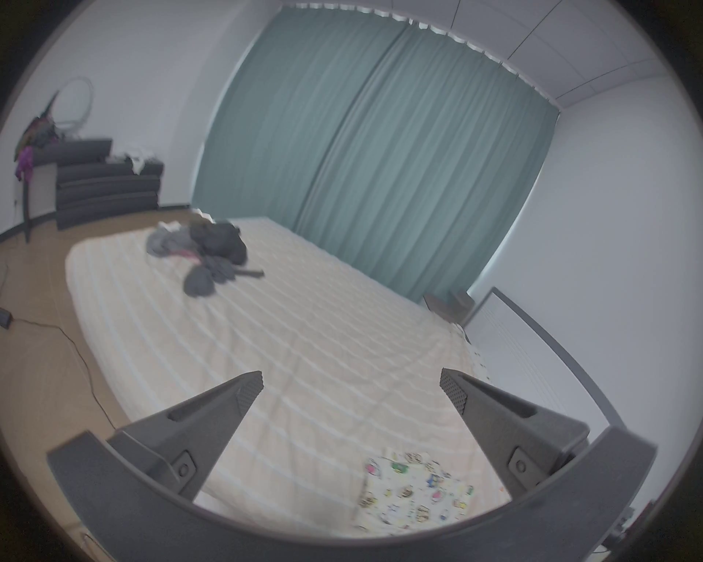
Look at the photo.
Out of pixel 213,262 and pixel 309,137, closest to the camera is pixel 213,262.
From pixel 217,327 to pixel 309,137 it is 1.7 meters.
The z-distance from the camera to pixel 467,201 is 1.4 meters.
